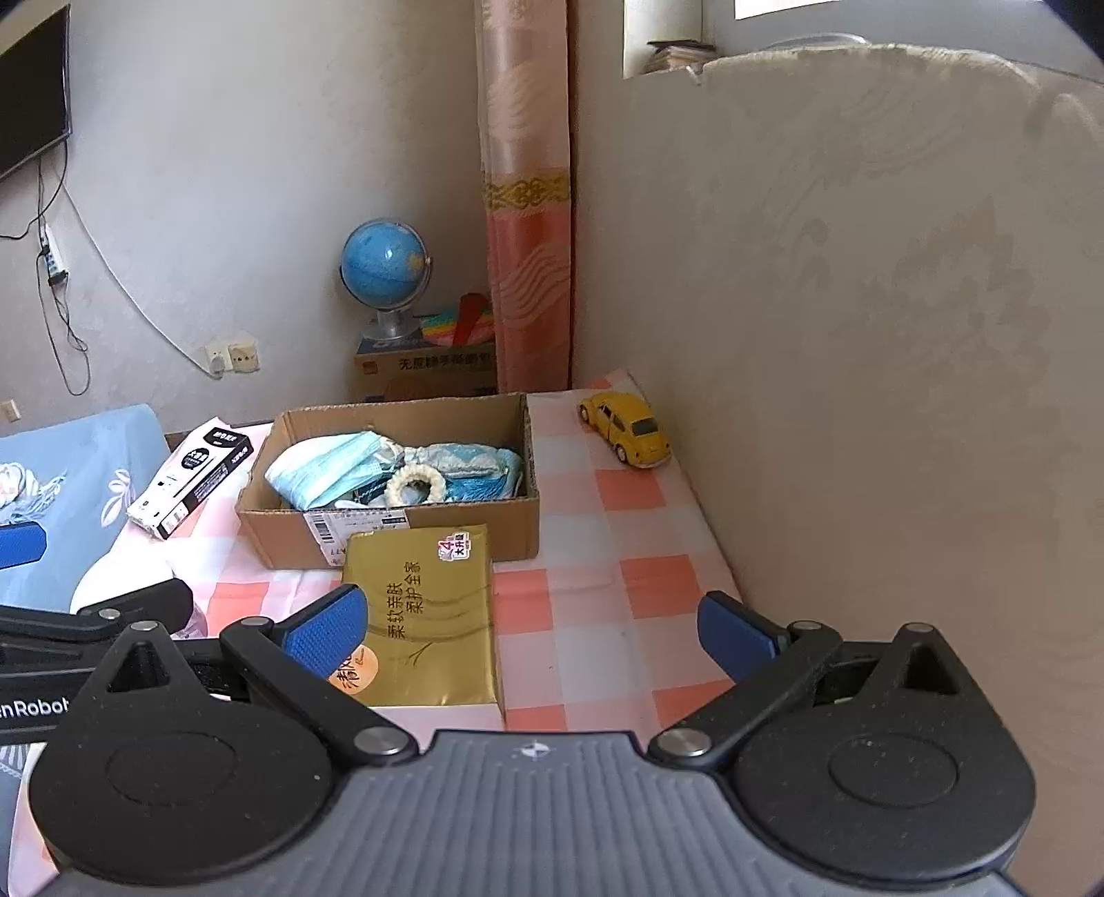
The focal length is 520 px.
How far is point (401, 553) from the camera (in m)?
0.31
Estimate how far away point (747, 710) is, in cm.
6.1
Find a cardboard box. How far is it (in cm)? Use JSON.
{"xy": [289, 543], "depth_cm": 35.4}
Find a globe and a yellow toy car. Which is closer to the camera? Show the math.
Globe: pixel (385, 259), depth ≈ 100.6 cm
Yellow toy car: pixel (622, 419), depth ≈ 47.3 cm
Compare the depths: 47.3 < 100.6
Closer: yellow toy car
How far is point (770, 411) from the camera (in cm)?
30.9
